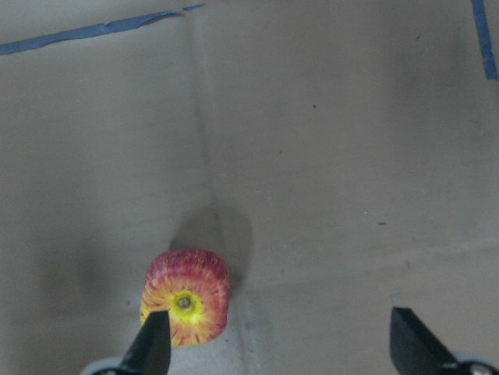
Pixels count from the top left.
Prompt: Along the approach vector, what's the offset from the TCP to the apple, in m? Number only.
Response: 0.077

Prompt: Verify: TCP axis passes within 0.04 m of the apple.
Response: No

